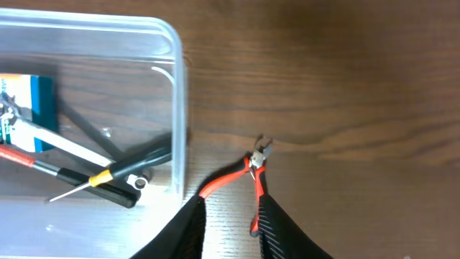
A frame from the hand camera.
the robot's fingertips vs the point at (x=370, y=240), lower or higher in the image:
higher
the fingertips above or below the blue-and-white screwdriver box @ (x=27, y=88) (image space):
below
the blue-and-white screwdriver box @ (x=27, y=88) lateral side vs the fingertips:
left
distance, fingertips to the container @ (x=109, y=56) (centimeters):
22.6
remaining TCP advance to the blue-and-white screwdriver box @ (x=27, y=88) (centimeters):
14.6
